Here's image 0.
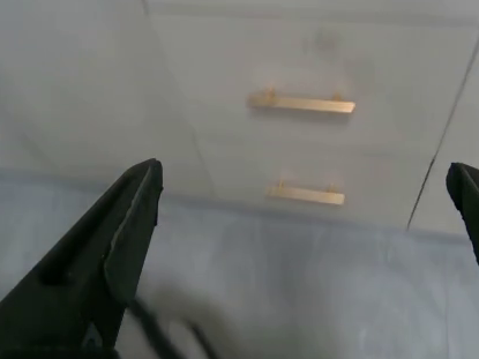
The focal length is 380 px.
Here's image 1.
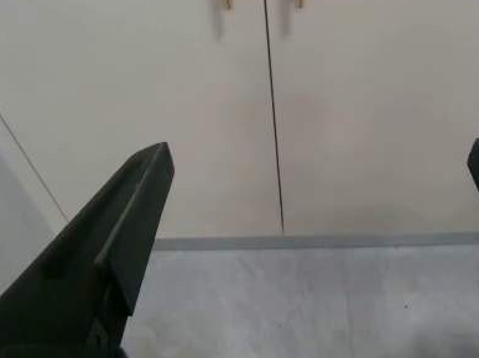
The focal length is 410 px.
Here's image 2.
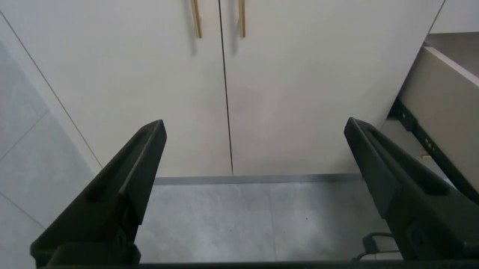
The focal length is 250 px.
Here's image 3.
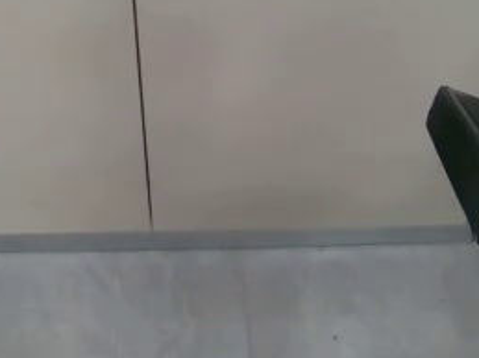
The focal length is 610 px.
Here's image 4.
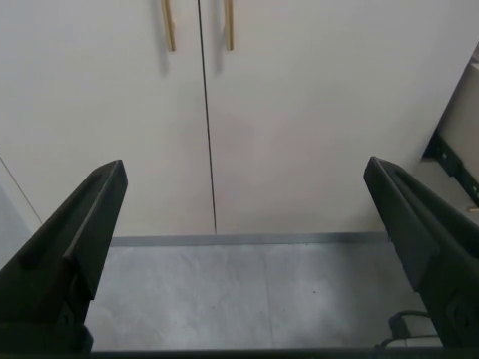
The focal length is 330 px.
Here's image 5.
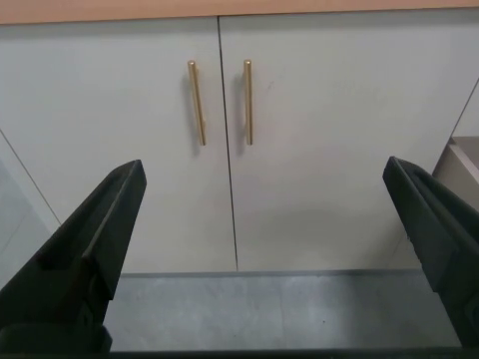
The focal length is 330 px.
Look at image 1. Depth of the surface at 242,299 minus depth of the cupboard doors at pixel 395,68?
Approx. 300 mm.
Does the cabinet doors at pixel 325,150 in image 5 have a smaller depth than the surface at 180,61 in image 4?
No.
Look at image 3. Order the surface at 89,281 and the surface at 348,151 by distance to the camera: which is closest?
The surface at 348,151.
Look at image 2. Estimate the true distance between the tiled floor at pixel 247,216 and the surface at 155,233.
Approx. 285 mm.
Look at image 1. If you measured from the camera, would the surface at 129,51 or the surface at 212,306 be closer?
The surface at 129,51.
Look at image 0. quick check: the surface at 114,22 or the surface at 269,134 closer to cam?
The surface at 114,22.
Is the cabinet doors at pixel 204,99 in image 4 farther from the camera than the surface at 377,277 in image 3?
No.
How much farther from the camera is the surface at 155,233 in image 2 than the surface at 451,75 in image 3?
117 mm.
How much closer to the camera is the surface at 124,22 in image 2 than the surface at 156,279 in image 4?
345 mm.
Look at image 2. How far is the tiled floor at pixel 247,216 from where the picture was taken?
Approx. 772 mm.
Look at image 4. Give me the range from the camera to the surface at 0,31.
Approx. 424 mm.
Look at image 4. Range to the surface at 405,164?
Approx. 633 mm.
